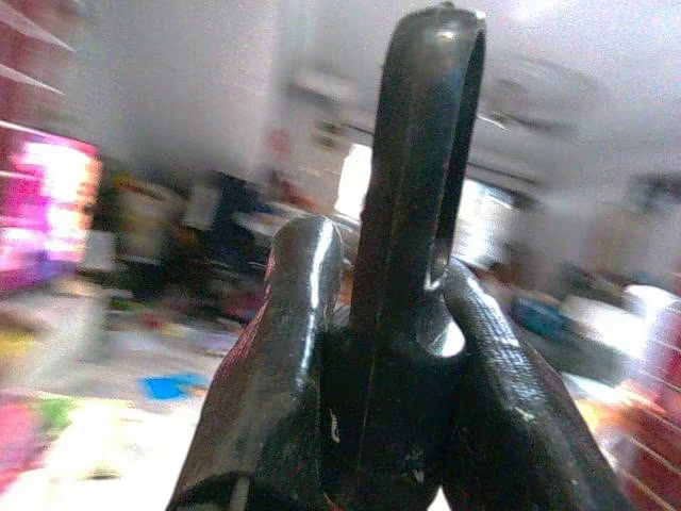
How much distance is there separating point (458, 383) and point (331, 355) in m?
0.02

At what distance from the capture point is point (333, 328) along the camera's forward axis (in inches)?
2.58

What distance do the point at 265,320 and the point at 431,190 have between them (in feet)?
0.10

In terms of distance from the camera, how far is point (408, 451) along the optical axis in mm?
64

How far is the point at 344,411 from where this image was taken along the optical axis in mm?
65

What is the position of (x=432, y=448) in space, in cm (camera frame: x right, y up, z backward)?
(1.3, -2.9, -6.4)

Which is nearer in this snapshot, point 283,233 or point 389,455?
point 389,455

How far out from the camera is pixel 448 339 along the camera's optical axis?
62 mm

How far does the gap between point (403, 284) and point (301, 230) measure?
0.122 ft

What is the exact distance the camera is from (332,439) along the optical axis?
0.07 meters

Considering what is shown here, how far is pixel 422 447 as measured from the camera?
0.209 feet

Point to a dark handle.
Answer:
(420,160)

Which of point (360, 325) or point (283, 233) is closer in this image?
point (360, 325)

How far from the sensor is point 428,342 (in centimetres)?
6.0

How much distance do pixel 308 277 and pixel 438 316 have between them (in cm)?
2.4

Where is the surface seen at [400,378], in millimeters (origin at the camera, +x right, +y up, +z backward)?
(8, -17, -60)

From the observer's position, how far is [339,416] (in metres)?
0.07
